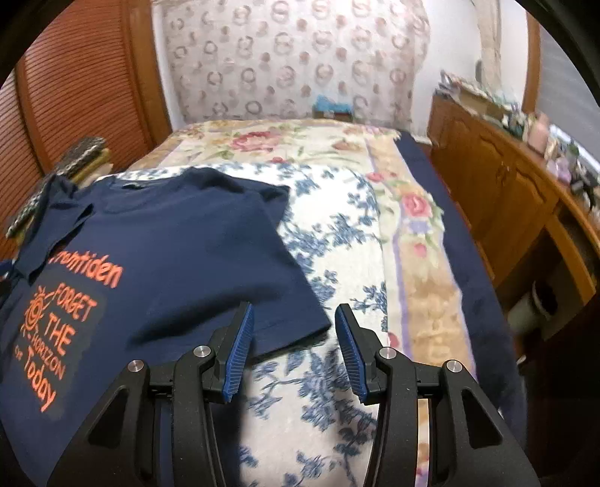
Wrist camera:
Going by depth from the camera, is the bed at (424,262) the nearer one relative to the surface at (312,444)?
no
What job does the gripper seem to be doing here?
Probably folding or handling clothing.
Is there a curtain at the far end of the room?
Yes, a patterned curtain hangs at the far end.
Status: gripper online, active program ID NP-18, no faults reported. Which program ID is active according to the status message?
NP-18
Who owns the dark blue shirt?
I can't tell from the photo who owns it.
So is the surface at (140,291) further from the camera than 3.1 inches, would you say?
yes
